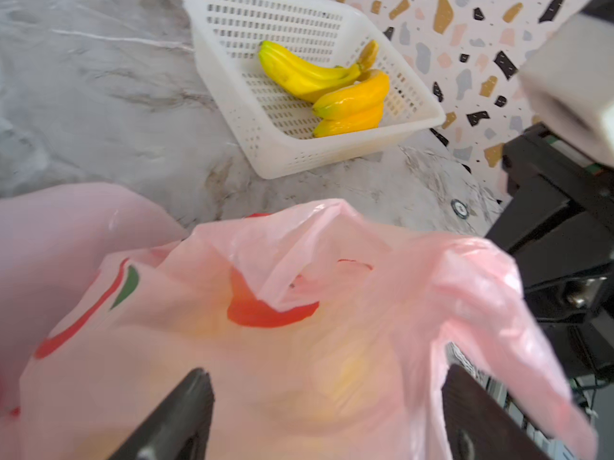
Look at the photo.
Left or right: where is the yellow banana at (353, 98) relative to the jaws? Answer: From what I can see, right.
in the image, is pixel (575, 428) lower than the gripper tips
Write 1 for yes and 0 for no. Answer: 1.
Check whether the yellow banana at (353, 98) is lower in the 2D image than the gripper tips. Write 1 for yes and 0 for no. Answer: 0.
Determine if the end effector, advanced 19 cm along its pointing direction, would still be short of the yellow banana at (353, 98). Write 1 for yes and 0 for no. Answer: 1
